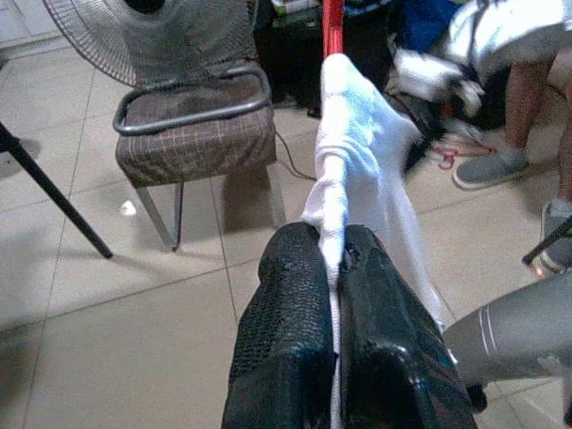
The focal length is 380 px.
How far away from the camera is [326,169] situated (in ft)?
0.287

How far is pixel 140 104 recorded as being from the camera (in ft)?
3.591

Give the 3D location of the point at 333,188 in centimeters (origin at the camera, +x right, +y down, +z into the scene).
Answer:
(1.1, -0.6, 8.4)

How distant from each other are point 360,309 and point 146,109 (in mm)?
1129

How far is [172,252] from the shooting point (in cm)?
127.3

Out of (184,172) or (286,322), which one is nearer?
(286,322)

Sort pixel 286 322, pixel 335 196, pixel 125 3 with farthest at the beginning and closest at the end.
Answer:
pixel 125 3 > pixel 335 196 > pixel 286 322

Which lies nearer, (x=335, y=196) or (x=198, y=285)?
(x=335, y=196)

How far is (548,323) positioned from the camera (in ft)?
1.172

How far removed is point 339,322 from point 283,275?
0.043ft

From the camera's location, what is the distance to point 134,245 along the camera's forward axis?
1310mm

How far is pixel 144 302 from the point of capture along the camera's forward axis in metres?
1.161

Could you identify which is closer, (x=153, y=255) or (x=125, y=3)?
(x=125, y=3)

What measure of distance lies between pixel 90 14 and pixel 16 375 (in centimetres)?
95.9

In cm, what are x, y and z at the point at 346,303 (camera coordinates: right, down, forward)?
(1.1, 1.5, 6.6)

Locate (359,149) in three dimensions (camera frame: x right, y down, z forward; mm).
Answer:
(19, -17, 99)

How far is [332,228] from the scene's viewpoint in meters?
0.078

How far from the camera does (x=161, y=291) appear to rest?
1179 mm

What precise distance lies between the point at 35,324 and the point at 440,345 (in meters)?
1.375

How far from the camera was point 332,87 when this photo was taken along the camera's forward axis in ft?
0.362

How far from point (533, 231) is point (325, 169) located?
52.25 inches

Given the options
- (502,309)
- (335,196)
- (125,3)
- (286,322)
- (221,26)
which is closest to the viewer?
(286,322)

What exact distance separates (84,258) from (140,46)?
737 mm
